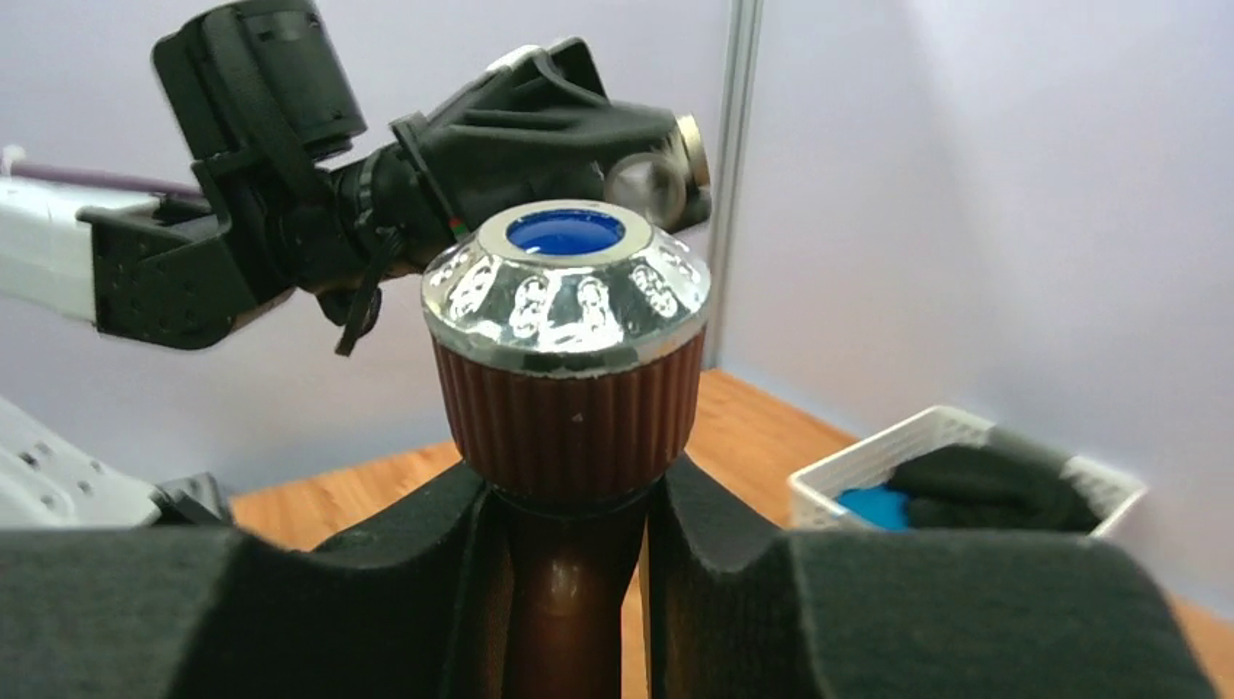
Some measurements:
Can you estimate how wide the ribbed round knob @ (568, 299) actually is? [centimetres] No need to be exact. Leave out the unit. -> 3
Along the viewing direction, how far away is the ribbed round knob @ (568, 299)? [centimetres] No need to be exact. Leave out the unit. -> 7
